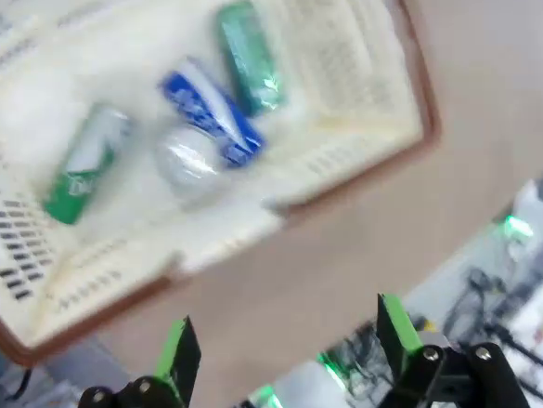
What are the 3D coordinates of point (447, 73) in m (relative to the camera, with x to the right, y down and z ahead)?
(0.296, -0.222, 0.489)

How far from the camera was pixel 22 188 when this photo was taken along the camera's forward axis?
0.312 m

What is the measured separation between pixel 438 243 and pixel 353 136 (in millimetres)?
371

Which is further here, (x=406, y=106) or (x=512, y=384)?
(x=406, y=106)

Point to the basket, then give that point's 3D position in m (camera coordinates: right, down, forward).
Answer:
(368, 125), at (0.098, -0.080, 0.325)

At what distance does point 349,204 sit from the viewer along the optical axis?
1.583 feet

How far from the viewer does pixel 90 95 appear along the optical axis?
33.3 cm

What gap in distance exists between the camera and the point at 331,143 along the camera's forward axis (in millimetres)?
331

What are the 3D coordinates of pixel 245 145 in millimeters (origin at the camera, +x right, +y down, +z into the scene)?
(-28, -63, 361)

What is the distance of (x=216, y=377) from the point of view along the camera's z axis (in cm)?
48.0

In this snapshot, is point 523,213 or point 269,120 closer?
point 269,120

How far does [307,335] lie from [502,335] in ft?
2.591

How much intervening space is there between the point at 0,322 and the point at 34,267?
0.103m

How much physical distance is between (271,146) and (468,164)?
0.391m

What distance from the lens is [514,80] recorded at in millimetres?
556

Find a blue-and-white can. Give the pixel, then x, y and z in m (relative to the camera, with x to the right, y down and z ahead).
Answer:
[212, 115], at (-0.062, -0.092, 0.340)

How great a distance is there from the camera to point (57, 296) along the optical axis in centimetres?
25.8

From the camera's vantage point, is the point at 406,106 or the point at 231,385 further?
the point at 231,385

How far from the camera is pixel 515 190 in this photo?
0.633m

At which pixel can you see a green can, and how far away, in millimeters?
[249, 55], 346 millimeters
